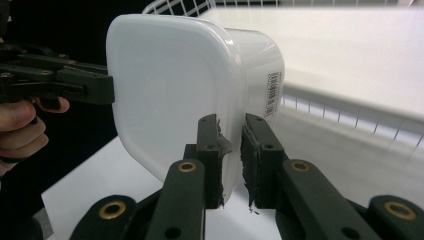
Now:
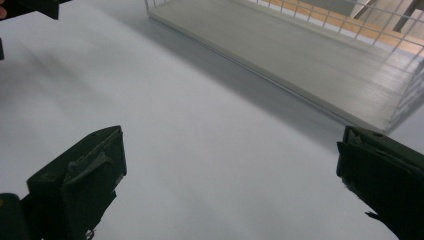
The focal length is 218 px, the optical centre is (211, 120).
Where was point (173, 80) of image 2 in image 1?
[223, 216]
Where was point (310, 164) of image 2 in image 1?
out of view
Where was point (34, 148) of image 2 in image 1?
out of view
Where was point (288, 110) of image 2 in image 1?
out of view
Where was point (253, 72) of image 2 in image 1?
hidden
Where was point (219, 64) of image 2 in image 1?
hidden
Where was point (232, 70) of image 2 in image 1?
hidden
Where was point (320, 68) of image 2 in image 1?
[362, 190]
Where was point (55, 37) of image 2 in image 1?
[123, 174]
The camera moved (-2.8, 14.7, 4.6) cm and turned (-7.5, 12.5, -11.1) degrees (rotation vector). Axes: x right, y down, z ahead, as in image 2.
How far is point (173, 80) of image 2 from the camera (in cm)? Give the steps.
Same point in image 1: (223, 216)
Lens distortion: small
Corrected for the turn = (223, 216) rotated by (7.5, -12.5, 11.1) degrees = (160, 181)
Shift in y = 181 - 80 = 101 px
Pixels from centre = 181 - 120 = 61 px
Depth = (focal length * move down - pixels from centre * move ahead) / shift = (218 * 14.7 - 61 * 4.6) / 101 = (3204.6 - 280.6) / 101 = 2924 / 101 = 29.0 cm
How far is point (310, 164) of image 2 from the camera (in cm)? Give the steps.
Same point in image 1: out of view, so can't triangulate
Estimated depth ~ 20.8 cm
